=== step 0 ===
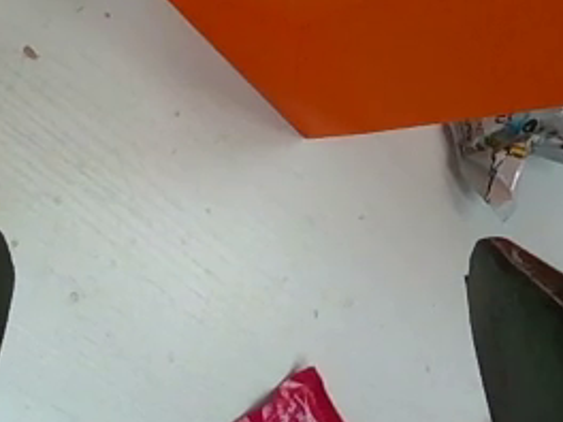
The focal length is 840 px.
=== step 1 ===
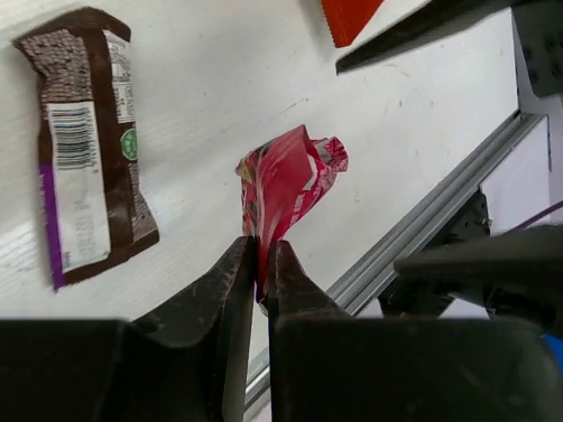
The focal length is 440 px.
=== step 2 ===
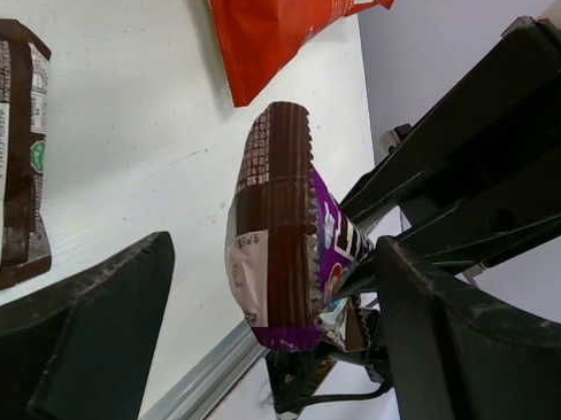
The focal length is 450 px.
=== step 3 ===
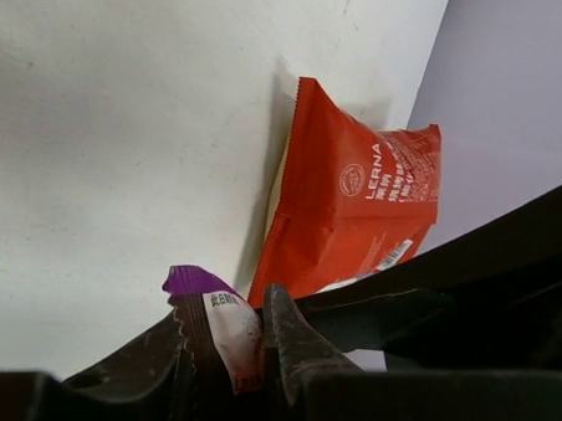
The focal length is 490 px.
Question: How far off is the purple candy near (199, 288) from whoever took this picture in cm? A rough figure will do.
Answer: 11 cm

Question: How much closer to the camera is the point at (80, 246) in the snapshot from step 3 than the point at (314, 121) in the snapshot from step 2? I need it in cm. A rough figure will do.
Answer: 23 cm

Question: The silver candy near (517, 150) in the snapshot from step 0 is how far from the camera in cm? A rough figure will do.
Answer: 45 cm

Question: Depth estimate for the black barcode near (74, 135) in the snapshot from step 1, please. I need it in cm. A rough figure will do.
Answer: 20 cm

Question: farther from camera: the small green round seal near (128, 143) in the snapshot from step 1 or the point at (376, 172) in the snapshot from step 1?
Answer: the point at (376, 172) in the snapshot from step 1

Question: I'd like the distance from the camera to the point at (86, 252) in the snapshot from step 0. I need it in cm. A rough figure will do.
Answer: 36 cm

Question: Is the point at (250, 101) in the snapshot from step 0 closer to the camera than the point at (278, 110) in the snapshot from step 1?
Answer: no

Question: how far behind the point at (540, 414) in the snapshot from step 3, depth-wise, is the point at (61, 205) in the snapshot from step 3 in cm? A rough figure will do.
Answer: 21 cm

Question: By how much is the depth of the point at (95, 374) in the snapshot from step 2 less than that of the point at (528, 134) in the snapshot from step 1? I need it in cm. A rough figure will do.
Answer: 49 cm

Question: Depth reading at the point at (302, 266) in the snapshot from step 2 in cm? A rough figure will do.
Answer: 13 cm

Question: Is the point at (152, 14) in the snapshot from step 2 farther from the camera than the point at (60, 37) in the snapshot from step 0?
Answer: no

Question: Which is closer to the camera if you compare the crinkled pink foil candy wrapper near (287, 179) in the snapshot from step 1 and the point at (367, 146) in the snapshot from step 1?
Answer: the crinkled pink foil candy wrapper near (287, 179) in the snapshot from step 1

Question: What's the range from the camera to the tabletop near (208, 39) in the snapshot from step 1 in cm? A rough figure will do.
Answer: 26 cm

